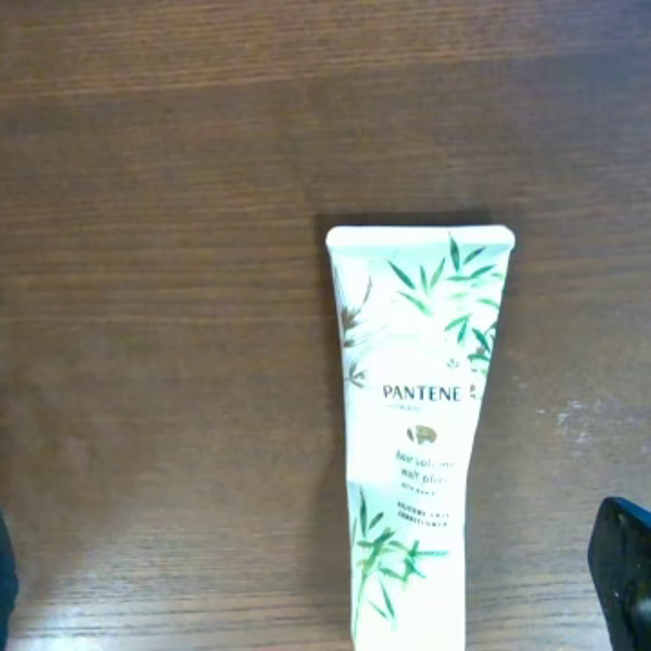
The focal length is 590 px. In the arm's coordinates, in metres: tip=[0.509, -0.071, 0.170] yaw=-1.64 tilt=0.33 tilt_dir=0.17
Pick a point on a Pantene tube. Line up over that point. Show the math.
Pantene tube: pixel (418, 277)
Where the gripper would land: (334, 347)
Error right in the picture ≈ 0.035 m
Error up in the picture ≈ 0.033 m
Picture right, in the arm's axes = (cos(yaw), sin(yaw)) = (cos(-1.64), sin(-1.64)) = (-0.069, -0.998)
Picture up, in the arm's axes = (-sin(yaw), cos(yaw)) = (0.998, -0.069)
Move = error right * picture right + error up * picture up = 0.035 * (-0.069, -0.998) + 0.033 * (0.998, -0.069) = (0.031, -0.037) m
New position = tip + move = (0.509, -0.071) + (0.031, -0.037) = (0.540, -0.108) m
Distance to move = sqrt(0.031^2 + (-0.037)^2) = 0.048 m
Lined up already (within 0.02 m)? 0.048 >= 0.02, so no
